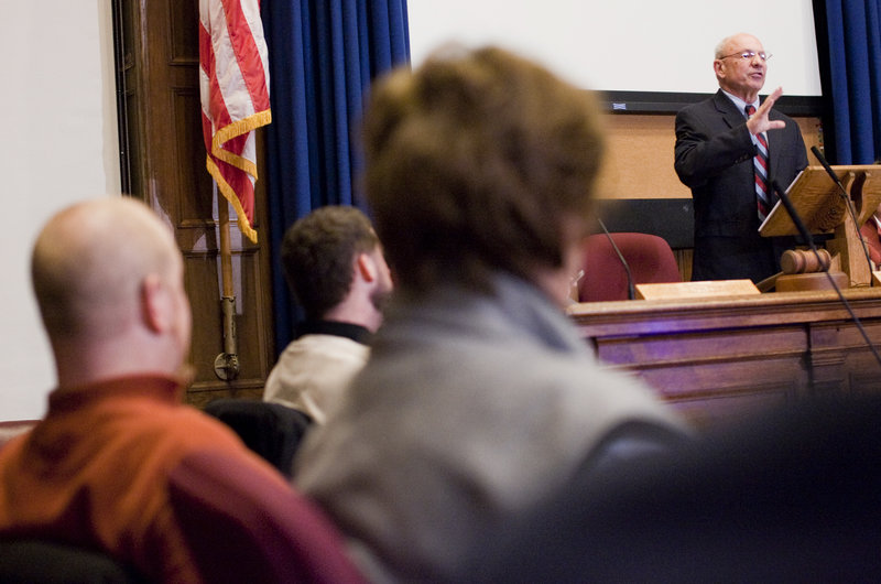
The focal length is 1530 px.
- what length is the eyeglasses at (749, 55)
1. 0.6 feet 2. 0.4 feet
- 1. 0.6 feet
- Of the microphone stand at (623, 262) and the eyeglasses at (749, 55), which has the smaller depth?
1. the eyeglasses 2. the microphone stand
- 2. the microphone stand
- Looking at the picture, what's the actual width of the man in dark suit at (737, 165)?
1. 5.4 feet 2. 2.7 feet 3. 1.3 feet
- 3. 1.3 feet
